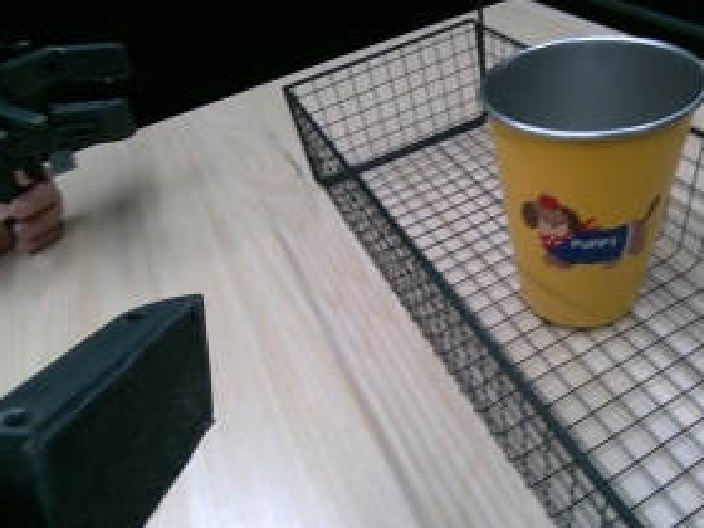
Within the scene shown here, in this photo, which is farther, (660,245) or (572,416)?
(660,245)

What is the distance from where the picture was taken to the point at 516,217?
23.0 centimetres

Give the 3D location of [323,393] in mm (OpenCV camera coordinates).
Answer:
(-13, 63, 269)

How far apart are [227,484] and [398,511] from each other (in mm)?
78

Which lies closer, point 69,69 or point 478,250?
point 478,250

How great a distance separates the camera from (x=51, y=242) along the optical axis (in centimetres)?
43.1

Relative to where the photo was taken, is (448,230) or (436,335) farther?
(448,230)

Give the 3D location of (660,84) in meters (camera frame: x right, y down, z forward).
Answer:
(0.130, -0.076, 0.216)

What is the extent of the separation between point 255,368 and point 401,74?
1.147 ft

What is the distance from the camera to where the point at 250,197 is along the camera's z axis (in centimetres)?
41.9

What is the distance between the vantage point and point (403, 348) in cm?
27.7

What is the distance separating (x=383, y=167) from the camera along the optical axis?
0.407 m

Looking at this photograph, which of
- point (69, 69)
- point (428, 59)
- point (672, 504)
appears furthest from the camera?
point (428, 59)

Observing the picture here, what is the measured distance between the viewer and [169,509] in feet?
0.797

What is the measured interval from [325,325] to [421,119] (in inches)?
8.79

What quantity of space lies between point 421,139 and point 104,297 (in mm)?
245

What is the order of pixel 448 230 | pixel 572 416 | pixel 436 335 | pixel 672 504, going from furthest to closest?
pixel 448 230 → pixel 436 335 → pixel 572 416 → pixel 672 504

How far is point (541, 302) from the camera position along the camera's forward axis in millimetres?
252

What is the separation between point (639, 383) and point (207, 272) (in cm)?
26.1

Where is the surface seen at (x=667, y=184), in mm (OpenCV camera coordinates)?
(122, -31, 199)

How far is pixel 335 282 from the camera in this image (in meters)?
0.325

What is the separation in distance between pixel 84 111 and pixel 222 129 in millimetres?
186

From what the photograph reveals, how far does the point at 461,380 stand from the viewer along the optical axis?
0.252m
